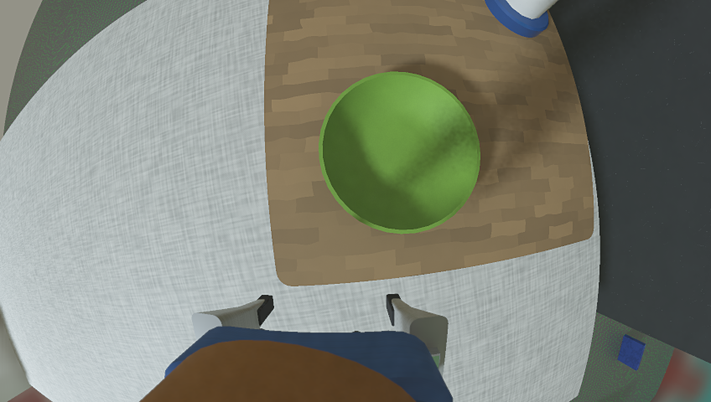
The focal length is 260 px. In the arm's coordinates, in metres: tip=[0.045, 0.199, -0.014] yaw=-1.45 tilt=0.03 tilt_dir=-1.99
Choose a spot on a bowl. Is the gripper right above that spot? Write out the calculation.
Bowl: at (399, 152)
Going straight down, the gripper lands at: (334, 271)
Gap right in the picture: about 0.060 m
Gap up in the picture: about 0.101 m
Picture right, in the arm's axes = (cos(yaw), sin(yaw)) = (cos(-1.45), sin(-1.45)) = (0.121, -0.993)
Picture up, in the arm's axes = (-sin(yaw), cos(yaw)) = (0.993, 0.121)
Move = gap right * picture right + gap up * picture up = 0.060 * (0.121, -0.993) + 0.101 * (0.993, 0.121) = (0.108, -0.047) m
New position = tip + move = (0.045, 0.199) + (0.108, -0.047) = (0.153, 0.152) m
Distance to move = sqrt(0.108^2 + (-0.047)^2) = 0.118 m
Lined up (within 0.02 m)? 0.118 >= 0.02, so no
